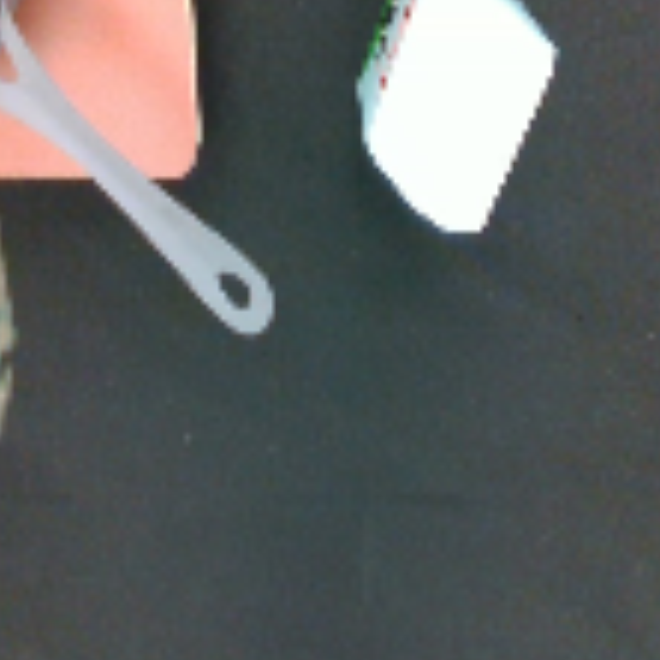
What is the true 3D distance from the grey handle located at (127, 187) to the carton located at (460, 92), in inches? I get 4.3 inches.
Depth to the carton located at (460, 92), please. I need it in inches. 9.4 inches from the camera.
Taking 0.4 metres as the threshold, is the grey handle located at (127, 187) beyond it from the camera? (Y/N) N
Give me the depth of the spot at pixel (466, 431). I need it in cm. Estimated at 32.5 centimetres.
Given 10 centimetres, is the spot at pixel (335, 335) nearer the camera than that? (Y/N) N
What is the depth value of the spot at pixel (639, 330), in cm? The depth is 31.3 centimetres.
